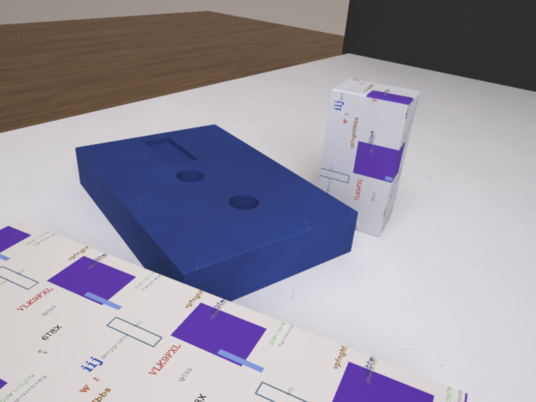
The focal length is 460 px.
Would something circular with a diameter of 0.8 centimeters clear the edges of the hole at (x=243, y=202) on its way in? yes
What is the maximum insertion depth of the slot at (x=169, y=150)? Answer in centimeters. 0.4
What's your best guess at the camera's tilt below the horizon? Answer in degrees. 29
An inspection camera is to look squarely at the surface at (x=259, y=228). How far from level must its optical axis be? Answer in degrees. 90
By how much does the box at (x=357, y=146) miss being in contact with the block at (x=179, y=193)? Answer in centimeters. 0.5
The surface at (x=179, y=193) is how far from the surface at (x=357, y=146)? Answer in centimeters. 9.5
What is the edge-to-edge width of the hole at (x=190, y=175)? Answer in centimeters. 1.5
